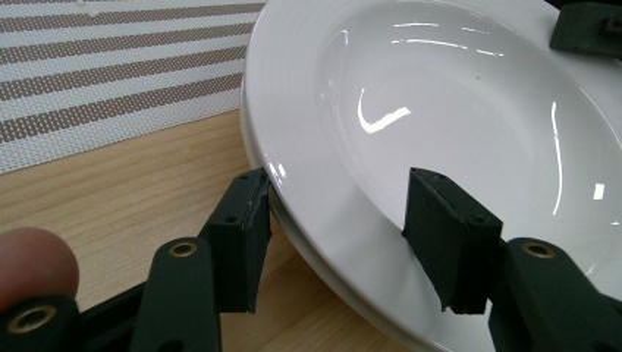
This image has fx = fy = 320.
How far from the camera would you say pixel (138, 134) is? 14.7 cm
depth from camera for pixel (91, 40) 17.0 cm
How distant is pixel (456, 75) from pixel (520, 134)? 5.3 cm
In the actual world, pixel (484, 65) is how far from pixel (91, 40)? 22.6 cm
